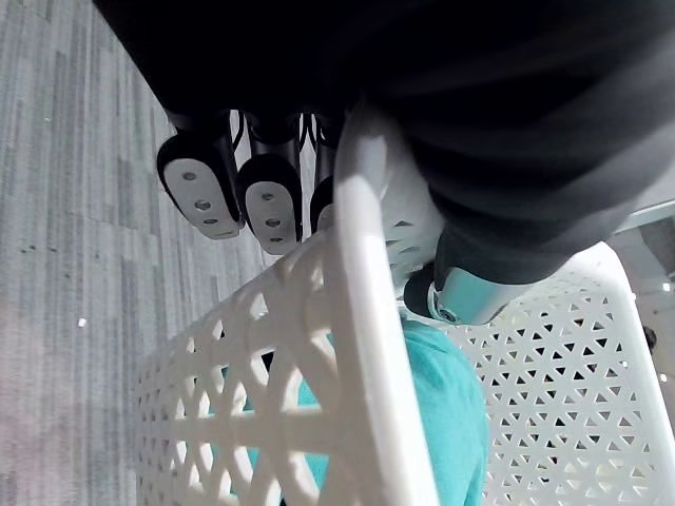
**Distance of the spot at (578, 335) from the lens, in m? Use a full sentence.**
The spot at (578, 335) sits 0.196 metres from the camera.

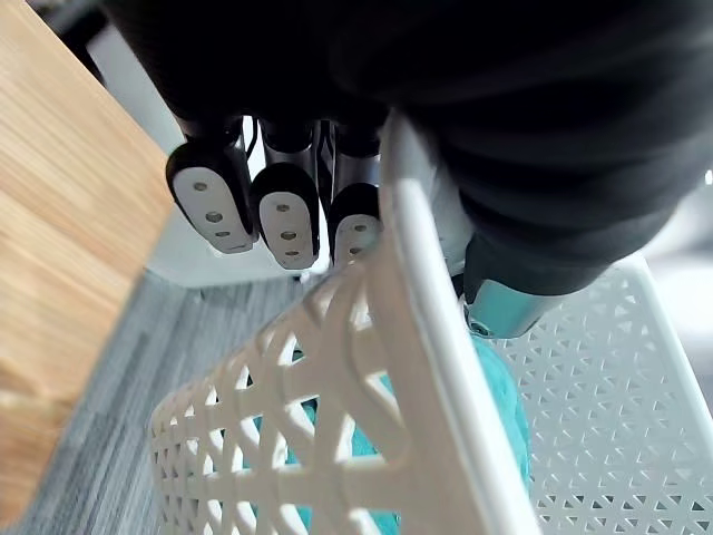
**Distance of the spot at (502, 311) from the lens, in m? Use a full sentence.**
The spot at (502, 311) sits 0.098 metres from the camera.

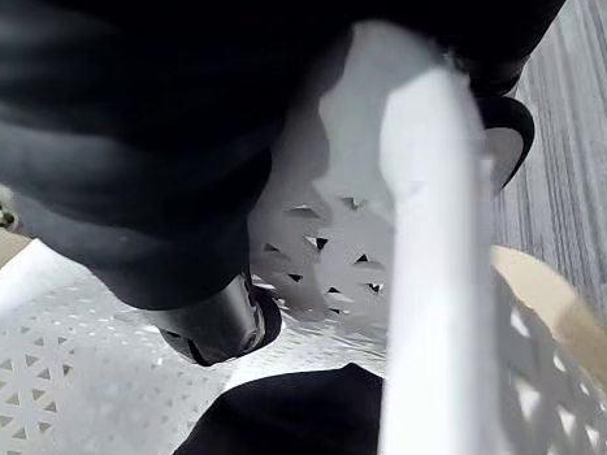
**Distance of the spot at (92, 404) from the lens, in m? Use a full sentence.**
The spot at (92, 404) sits 0.214 metres from the camera.

